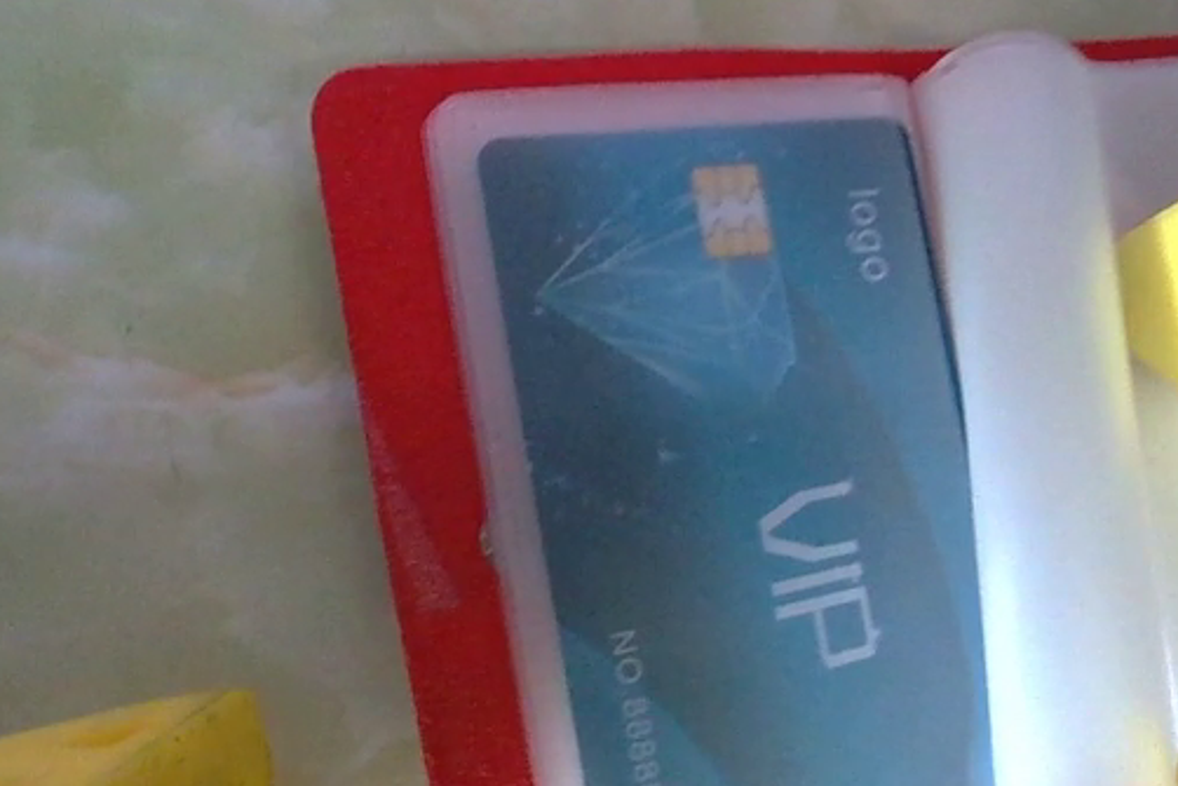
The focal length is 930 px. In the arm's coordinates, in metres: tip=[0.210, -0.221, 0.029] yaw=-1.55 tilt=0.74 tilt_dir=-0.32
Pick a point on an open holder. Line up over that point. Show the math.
Open holder: pixel (395, 493)
Going straight down, the gripper lands at: (707, 677)
Error right in the picture: about -0.034 m
Error up in the picture: about 0.020 m
Picture right, in the arm's axes = (cos(yaw), sin(yaw)) = (cos(-1.55), sin(-1.55)) = (0.021, -1.000)
Picture up, in the arm's axes = (-sin(yaw), cos(yaw)) = (1.000, 0.021)
Move = error right * picture right + error up * picture up = -0.034 * (0.021, -1.000) + 0.020 * (1.000, 0.021) = (0.019, 0.034) m
Target = tip + move = (0.210, -0.221) + (0.019, 0.034) = (0.229, -0.187) m
Length of the move = sqrt(0.019^2 + 0.034^2) = 0.039 m
Lined up already (within 0.02 m)? 0.039 >= 0.02, so no
